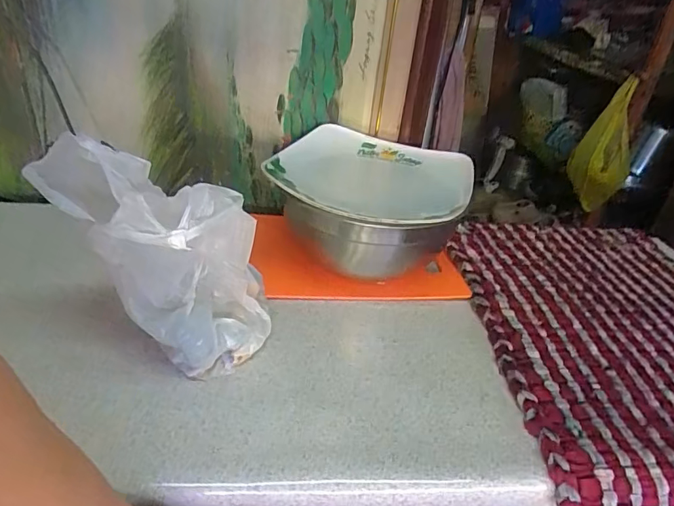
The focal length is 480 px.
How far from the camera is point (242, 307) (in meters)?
0.452

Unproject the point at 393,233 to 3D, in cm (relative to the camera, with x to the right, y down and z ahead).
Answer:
(5.5, -2.0, 46.9)

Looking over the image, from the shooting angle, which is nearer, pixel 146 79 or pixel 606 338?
pixel 606 338

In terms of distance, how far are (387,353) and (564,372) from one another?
0.570ft

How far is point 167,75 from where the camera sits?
622mm

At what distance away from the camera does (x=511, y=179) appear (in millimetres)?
2379

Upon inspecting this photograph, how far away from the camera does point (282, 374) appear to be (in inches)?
17.35

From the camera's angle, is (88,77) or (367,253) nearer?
(367,253)

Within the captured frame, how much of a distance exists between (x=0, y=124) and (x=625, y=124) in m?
1.674

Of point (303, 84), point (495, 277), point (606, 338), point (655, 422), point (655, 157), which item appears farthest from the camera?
point (655, 157)

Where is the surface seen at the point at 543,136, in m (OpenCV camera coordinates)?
(0.915, -0.518, 2.114)

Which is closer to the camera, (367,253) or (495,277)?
(367,253)

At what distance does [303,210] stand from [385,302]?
142 millimetres

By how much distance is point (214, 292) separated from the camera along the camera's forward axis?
44.7cm

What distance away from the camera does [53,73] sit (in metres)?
0.610

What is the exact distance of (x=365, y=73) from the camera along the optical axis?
25.89 inches

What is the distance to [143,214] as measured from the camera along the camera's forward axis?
32.3 centimetres

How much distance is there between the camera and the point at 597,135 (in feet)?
5.073

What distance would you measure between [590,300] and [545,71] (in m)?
1.929

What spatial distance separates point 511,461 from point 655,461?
11.9cm

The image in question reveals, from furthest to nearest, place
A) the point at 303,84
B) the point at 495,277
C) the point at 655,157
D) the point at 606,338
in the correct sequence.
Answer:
the point at 655,157 → the point at 303,84 → the point at 495,277 → the point at 606,338

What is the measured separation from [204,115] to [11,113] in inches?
9.61

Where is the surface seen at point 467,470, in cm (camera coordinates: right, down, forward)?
(10.1, 16.9, 37.2)
